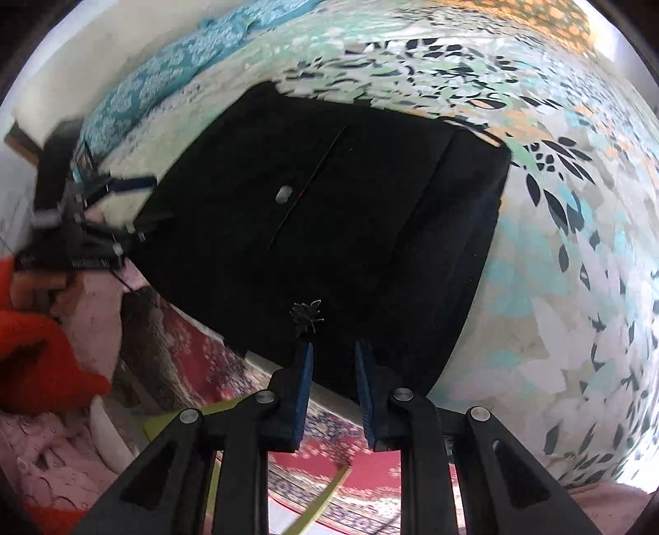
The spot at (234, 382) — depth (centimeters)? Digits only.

63.4

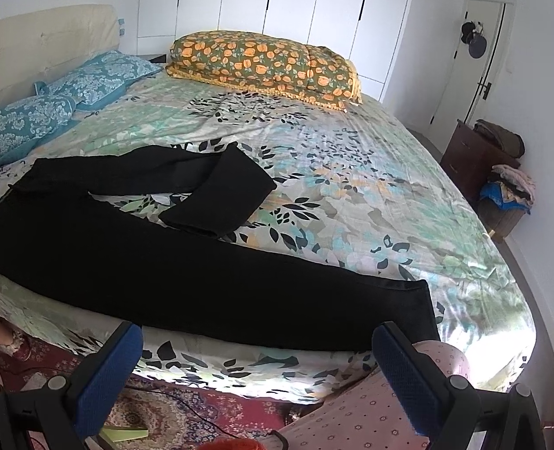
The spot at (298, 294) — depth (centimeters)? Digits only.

39.2

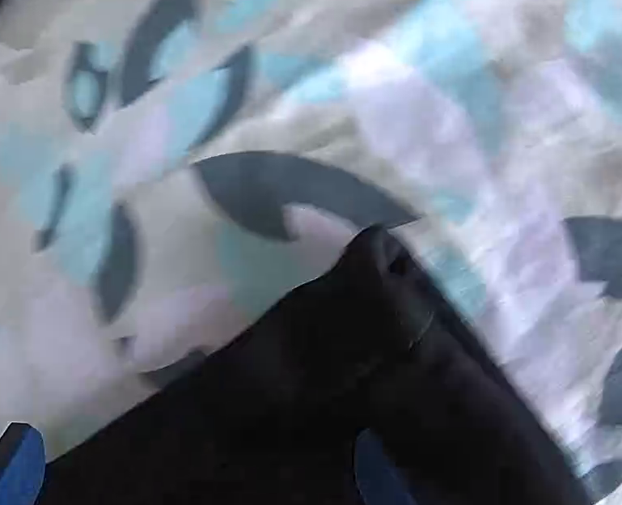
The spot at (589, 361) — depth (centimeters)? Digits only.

12.3

